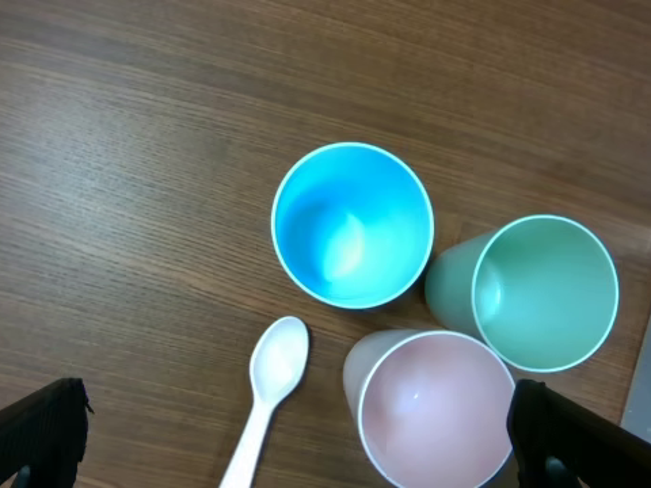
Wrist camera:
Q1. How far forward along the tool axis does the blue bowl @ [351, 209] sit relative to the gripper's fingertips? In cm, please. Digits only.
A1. 19.0

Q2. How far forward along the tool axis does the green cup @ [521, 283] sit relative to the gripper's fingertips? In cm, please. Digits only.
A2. 16.6

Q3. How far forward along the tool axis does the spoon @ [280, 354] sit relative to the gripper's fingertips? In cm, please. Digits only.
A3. 14.1

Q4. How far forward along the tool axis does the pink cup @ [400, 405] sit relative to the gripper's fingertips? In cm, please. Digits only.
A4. 12.3

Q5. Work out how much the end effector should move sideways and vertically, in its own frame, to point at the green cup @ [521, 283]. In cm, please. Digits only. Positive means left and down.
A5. [-13.9, 7.1]

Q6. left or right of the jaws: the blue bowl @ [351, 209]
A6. right

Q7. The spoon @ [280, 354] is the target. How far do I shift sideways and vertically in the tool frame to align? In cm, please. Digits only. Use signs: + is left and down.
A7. [1.2, 10.6]

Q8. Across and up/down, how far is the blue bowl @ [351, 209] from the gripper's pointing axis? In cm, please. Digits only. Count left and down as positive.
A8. [-3.3, 3.1]

